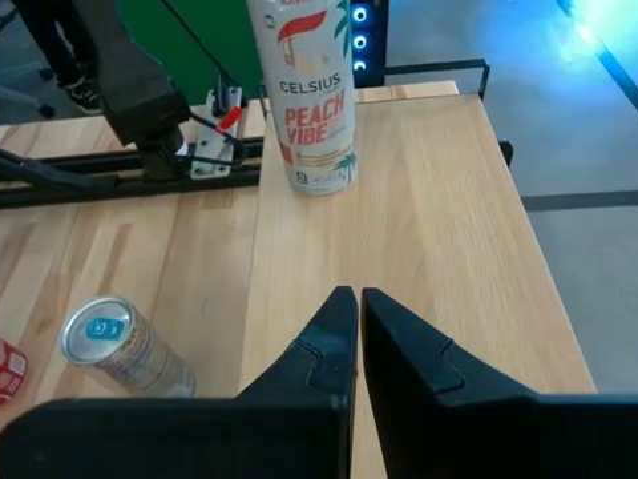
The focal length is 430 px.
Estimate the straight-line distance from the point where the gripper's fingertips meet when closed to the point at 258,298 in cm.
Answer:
18.7

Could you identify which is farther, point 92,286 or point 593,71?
point 593,71

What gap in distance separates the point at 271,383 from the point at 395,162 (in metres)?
0.307

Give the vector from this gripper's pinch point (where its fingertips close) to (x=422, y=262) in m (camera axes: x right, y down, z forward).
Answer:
(0.057, -0.002, 0.180)

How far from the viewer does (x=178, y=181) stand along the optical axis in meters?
0.556

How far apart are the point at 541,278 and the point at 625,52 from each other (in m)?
2.443

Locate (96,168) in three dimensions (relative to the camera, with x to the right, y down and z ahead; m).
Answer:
(-0.306, -0.098, 0.597)

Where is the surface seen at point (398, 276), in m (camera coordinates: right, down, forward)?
(0.052, 0.024, 0.285)

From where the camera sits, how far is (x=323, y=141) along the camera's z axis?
0.301m

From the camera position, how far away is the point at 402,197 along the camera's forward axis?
12.84 inches

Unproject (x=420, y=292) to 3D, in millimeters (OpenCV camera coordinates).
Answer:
(65, 33, 276)

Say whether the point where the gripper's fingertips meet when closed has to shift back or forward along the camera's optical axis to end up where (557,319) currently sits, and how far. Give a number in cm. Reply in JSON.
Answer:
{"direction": "forward", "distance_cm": 14.4}

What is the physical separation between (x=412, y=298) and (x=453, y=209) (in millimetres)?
81

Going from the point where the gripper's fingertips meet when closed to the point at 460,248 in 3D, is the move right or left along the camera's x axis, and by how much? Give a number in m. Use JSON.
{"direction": "right", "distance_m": 0.084}

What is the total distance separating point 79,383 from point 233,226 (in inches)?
8.89

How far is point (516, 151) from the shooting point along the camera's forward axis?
1.705 meters

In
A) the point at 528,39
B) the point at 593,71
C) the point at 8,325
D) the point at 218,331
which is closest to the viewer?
the point at 218,331

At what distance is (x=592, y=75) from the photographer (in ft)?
6.501

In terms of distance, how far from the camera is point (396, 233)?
1.005ft

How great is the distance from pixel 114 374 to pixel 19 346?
0.748 feet

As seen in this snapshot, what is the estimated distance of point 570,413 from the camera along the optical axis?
0.035m

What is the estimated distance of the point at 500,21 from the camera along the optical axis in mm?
2383

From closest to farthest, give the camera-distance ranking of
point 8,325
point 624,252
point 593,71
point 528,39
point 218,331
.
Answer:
1. point 218,331
2. point 8,325
3. point 624,252
4. point 593,71
5. point 528,39

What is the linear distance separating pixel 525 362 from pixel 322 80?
0.665ft

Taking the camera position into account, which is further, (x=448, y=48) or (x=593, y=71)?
(x=448, y=48)

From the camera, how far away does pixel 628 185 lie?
1.531m
